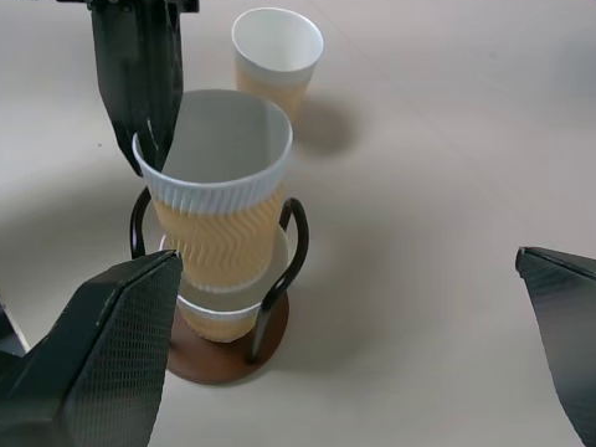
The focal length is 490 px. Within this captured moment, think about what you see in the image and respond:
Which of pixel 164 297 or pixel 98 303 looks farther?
pixel 164 297

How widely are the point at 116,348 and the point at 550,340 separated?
0.075 metres

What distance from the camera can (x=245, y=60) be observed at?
1.264 ft

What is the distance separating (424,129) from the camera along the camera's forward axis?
0.502 meters

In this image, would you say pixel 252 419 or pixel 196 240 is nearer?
pixel 196 240

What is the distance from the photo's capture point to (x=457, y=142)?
502mm

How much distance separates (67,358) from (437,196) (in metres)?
0.433

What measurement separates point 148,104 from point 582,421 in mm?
185

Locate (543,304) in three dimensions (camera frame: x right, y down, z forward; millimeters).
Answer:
(47, 15, 92)

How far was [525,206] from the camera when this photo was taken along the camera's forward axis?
1.565 ft

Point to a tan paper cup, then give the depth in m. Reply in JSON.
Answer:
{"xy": [220, 205], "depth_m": 0.206}

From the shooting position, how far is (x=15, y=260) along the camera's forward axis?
360mm

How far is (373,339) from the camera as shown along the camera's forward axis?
371 mm

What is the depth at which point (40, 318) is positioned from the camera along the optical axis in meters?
0.342

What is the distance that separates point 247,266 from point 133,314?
17.4 cm

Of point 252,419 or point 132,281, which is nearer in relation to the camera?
point 132,281

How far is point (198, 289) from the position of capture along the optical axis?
25.7cm

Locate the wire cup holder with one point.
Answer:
(304, 237)

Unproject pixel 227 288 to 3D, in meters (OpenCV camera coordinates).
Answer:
(-0.037, 0.034, 0.257)
